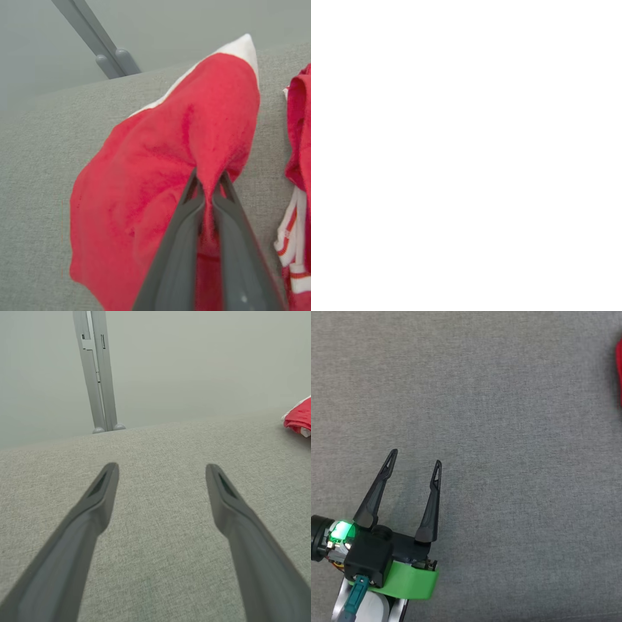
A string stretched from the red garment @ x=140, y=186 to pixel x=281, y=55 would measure 24.0 centimeters.
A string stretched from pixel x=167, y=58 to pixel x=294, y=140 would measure 55.5 centimeters.
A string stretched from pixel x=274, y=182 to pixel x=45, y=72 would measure 80.5 centimeters.
